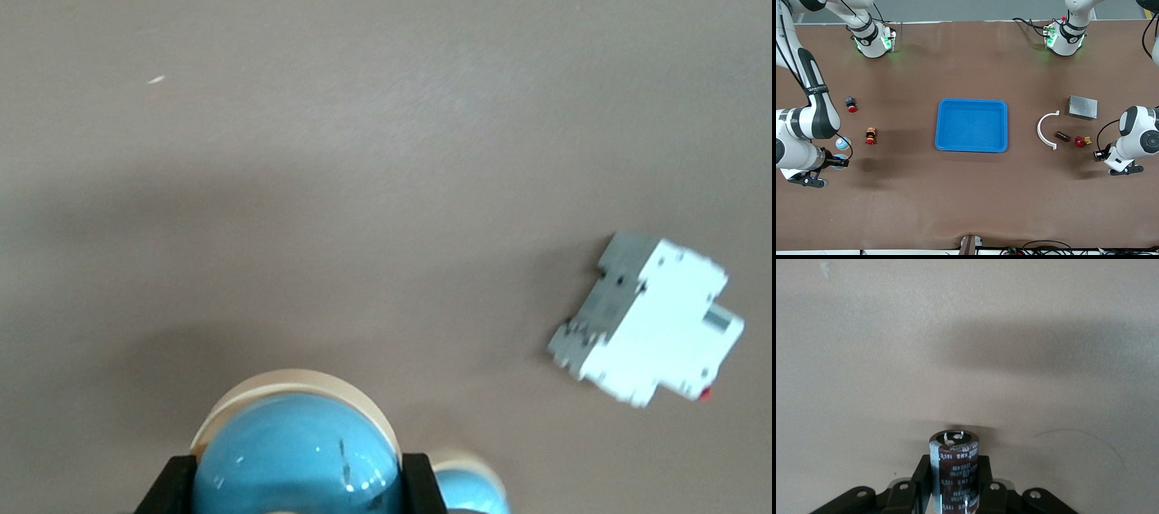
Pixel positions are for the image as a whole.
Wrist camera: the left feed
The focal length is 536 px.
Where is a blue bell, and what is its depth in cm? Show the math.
Position in the image: (295, 500)
Endpoints: (192, 492), (402, 488)
Span in pixels = sqrt((402 - 192)^2 + (492 - 488)^2) = 210 px
Actual span: about 5.4 cm
Depth = focal length * actual span / span in pixels = 536 * 5.4 / 210 = 13.8 cm
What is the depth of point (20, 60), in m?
0.237
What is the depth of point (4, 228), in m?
0.251
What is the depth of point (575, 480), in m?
0.312
